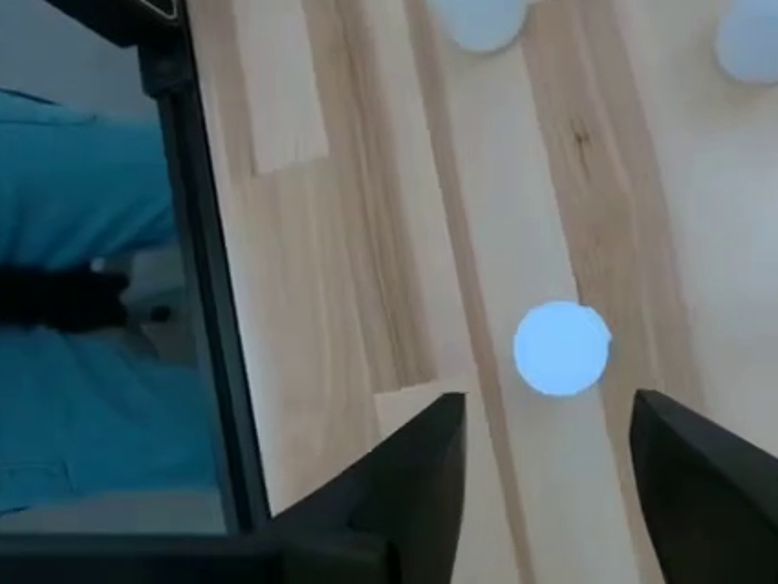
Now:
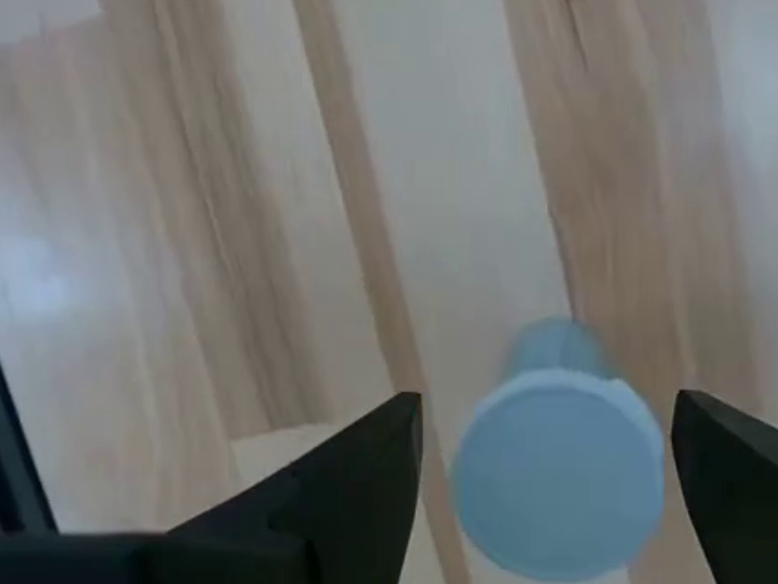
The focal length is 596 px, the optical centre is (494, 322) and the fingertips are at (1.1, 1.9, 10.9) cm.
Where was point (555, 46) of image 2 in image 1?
[572, 168]
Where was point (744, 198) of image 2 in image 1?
[681, 249]
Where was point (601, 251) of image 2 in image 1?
[599, 280]
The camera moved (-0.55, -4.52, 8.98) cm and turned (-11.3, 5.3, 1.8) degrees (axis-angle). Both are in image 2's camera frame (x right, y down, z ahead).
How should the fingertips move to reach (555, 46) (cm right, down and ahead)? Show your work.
Same point in image 1: (572, 168)
Lens distortion: small
Without the rotation = (572, 168) rotated by (11.3, -5.3, -1.8) degrees = (513, 34)
Disparity in x = 513 − 555 = -42 px
Pixels from centre = 513 − 494 = 19 px
Depth = (focal length × move right − pixels from centre × move ahead) / disparity = (596 × (-0.55) − 19 × 8.98) / (-42) = (-327.8 − 170.62) / (-42) = -498.42 / (-42) = 11.9 cm
Right of the camera = (x − centre x) × depth / focal length = (555 − 494) × 11.9 / 596 = 1.2 cm
Down from the camera = (y − centre y) × depth / focal length = (46 − 322) × 11.9 / 596 = -5.5 cm
From the fingertips = (right, down, depth) − fingertips = (1.2, -5.5, 11.9) − (1.1, 1.9, 10.9) = (0.1, -7.4, 1.0) cm
Between the fingers? no
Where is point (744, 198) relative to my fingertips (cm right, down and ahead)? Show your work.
Same point in image 1: (681, 249)
Lens distortion: small
Without the rotation = (681, 249) rotated by (11.3, -5.3, -1.8) degrees = (625, 123)
Disparity in x = 625 − 744 = -119 px
Pixels from centre = 625 − 494 = 131 px
Depth = (focal length × move right − pixels from centre × move ahead) / disparity = (596 × (-0.55) − 131 × 8.98) / (-119) = (-327.8 − 1176.38) / (-119) = -1504.18 / (-119) = 12.6 cm
Right of the camera = (x − centre x) × depth / focal length = (744 − 494) × 12.6 / 596 = 5.3 cm
Down from the camera = (y − centre y) × depth / focal length = (198 − 322) × 12.6 / 596 = -2.6 cm
From the fingertips = (right, down, depth) − fingertips = (5.3, -2.6, 12.6) − (1.1, 1.9, 10.9) = (4.2, -4.5, 1.7) cm
Between the fingers? no
